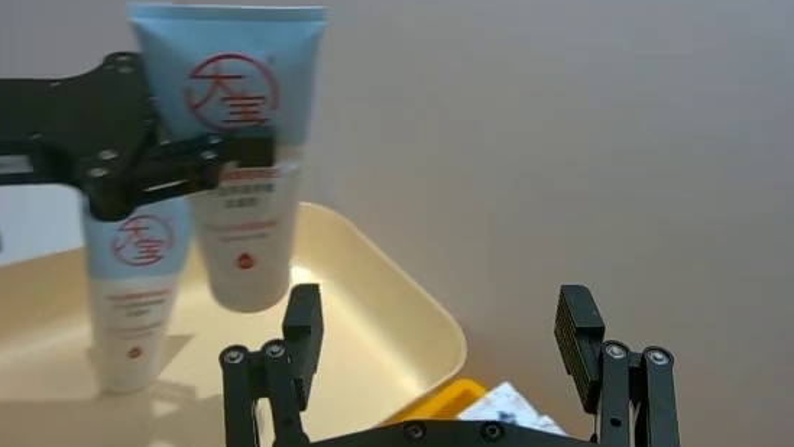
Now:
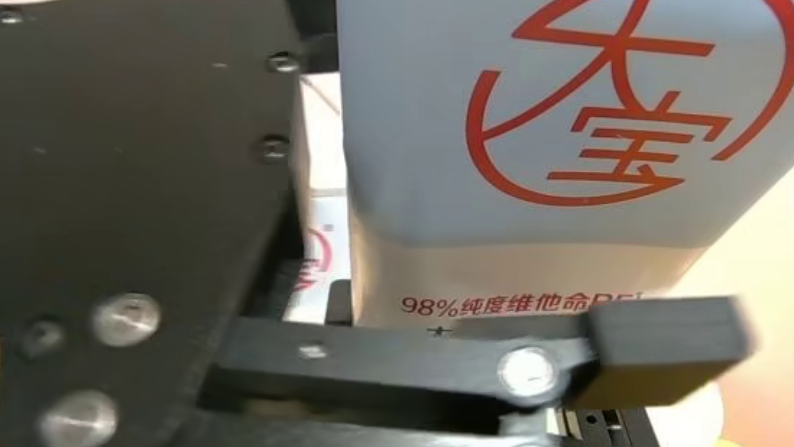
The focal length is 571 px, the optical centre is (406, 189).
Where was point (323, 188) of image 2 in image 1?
hidden
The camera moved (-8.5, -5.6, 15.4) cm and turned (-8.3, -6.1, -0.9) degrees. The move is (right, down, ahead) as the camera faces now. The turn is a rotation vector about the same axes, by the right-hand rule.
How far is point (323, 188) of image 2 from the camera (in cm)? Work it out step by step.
Same point in image 1: hidden, so can't triangulate
Estimated depth ≈ 23.8 cm
